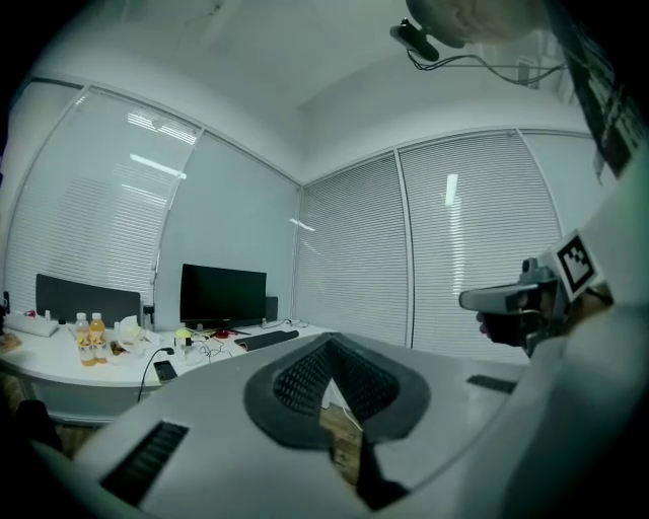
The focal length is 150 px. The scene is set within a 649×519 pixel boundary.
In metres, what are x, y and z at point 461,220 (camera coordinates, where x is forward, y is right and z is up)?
(0.859, 0.963, 0.271)

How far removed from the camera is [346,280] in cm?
133.2

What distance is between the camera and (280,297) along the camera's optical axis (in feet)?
5.077

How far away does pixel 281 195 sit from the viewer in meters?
1.639

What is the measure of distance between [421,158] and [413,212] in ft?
1.739

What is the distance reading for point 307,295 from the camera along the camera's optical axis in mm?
1561

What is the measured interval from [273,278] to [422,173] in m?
1.676

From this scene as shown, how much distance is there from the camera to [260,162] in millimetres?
1404

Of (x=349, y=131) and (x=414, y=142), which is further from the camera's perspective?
(x=349, y=131)

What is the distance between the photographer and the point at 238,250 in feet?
4.016

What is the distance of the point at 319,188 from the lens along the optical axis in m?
1.717

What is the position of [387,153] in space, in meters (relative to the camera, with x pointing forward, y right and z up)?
(1.244, 0.593, 1.012)

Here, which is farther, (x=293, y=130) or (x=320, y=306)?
(x=293, y=130)

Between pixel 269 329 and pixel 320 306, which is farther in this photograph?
pixel 320 306

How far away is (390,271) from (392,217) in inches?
17.34

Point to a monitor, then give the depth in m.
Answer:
[224,297], 0.940 m

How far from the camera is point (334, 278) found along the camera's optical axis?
141.0 centimetres

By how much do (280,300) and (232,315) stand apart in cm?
61.4
